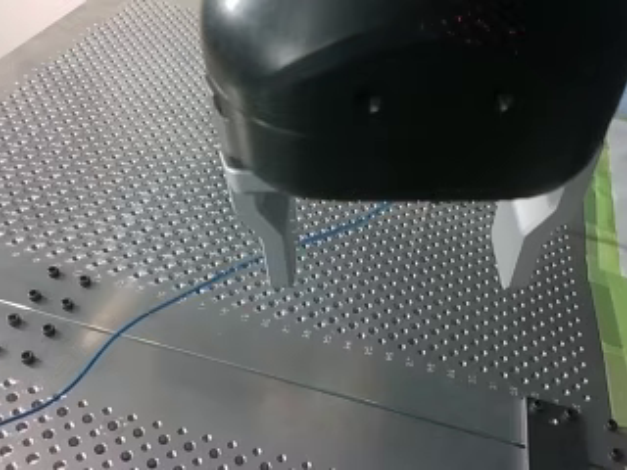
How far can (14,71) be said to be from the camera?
2.633 feet

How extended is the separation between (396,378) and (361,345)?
0.046 meters

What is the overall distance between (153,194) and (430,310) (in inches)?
12.72

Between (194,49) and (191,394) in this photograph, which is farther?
(194,49)

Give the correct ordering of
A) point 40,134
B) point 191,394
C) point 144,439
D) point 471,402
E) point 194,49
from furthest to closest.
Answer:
point 194,49, point 40,134, point 471,402, point 191,394, point 144,439

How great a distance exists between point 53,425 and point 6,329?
0.342 ft

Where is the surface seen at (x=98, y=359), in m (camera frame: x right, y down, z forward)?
(-0.176, 0.103, 0.502)

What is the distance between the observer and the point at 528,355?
57.3 cm

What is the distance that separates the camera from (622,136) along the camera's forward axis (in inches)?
37.35

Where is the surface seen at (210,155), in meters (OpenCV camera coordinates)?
(-0.124, -0.096, 0.736)

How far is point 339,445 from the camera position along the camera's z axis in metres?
0.474

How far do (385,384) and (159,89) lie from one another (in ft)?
1.722

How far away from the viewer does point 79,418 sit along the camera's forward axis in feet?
1.517

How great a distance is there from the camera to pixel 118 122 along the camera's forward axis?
2.484 feet

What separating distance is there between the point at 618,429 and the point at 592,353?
0.282 feet

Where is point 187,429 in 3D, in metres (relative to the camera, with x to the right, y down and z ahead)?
(-0.098, 0.152, 0.466)

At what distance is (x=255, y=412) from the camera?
486 millimetres

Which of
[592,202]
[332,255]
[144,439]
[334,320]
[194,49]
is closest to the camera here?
[144,439]

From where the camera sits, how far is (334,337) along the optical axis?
0.554 metres

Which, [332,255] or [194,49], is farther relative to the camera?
[194,49]

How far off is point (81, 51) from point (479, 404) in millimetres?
712

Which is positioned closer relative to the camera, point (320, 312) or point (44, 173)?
point (320, 312)

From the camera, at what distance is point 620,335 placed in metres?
0.611
